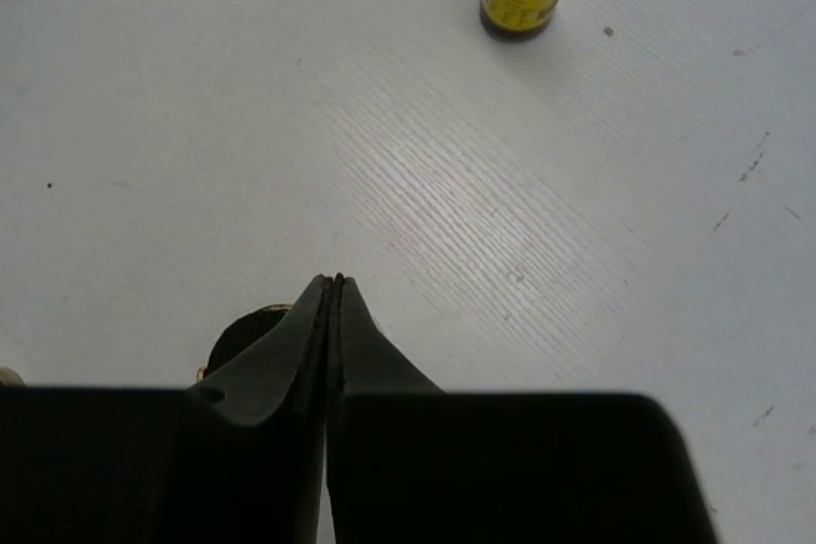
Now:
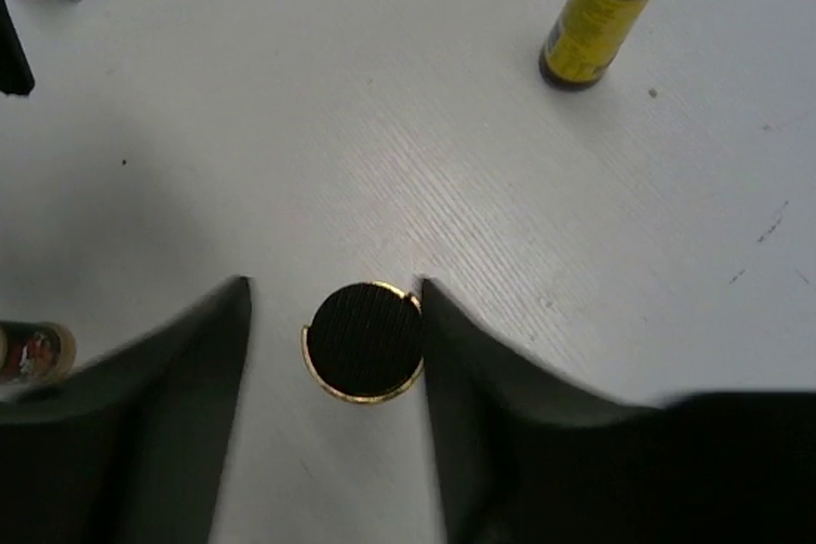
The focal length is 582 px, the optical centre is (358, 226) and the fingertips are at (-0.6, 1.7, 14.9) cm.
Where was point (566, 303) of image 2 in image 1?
[538, 275]
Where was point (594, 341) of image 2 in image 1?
[573, 313]
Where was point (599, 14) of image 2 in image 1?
out of view
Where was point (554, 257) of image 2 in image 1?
[520, 226]
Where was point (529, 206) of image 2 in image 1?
[487, 175]
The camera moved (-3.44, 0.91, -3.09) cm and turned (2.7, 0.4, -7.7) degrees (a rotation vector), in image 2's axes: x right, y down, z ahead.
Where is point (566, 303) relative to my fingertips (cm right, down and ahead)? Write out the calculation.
In image 1: (538, 275)
Lens distortion: small
Without the rotation = (538, 275) rotated by (-2.7, -0.4, 7.7) degrees = (525, 326)
Parallax in x = 525 - 566 = -41 px
Pixels from centre = 525 - 358 = 167 px
Depth = (focal length * move right - pixels from centre * move ahead) / parallax = (582 * (-3.44) - 167 * (-3.09)) / (-41) = (-2002.08 - (-516.03)) / (-41) = -1486.05 / (-41) = 36.2 cm
Right of the camera = (x - centre x) * depth / focal length = (566 - 358) * 36.2 / 582 = 12.9 cm
Down from the camera = (y - centre y) * depth / focal length = (303 - 226) * 36.2 / 582 = 4.8 cm
Offset = (right, down, depth) - fingertips = (12.9, 4.8, 36.2) - (-0.6, 1.7, 14.9) = (13.5, 3.1, 21.3) cm
Between the fingers? no
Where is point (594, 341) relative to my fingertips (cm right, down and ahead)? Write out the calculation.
In image 1: (573, 313)
Lens distortion: small
Without the rotation = (573, 313) rotated by (-2.7, -0.4, 7.7) degrees = (555, 369)
Parallax in x = 555 - 594 = -39 px
Pixels from centre = 555 - 358 = 197 px
Depth = (focal length * move right - pixels from centre * move ahead) / parallax = (582 * (-3.44) - 197 * (-3.09)) / (-39) = (-2002.08 - (-608.73)) / (-39) = -1393.35 / (-39) = 35.7 cm
Right of the camera = (x - centre x) * depth / focal length = (594 - 358) * 35.7 / 582 = 14.5 cm
Down from the camera = (y - centre y) * depth / focal length = (341 - 226) * 35.7 / 582 = 7.1 cm
Offset = (right, down, depth) - fingertips = (14.5, 7.1, 35.7) - (-0.6, 1.7, 14.9) = (15.1, 5.4, 20.8) cm
Between the fingers? no
